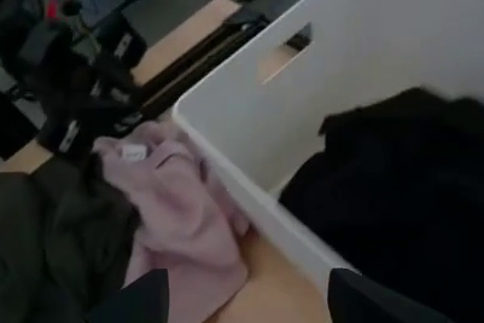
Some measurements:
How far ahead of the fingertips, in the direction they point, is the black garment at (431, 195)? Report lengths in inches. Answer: 7.5
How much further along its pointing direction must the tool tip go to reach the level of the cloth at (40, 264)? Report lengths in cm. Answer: 34.2
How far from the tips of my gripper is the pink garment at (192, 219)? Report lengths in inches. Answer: 15.4
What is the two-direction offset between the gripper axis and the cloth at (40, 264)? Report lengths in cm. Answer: 22.5 left, then 17.1 down
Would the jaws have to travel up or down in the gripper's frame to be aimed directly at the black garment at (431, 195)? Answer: down
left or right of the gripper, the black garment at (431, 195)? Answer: right
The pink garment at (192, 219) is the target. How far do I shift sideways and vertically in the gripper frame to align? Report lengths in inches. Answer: 1.4 left, then 4.8 down
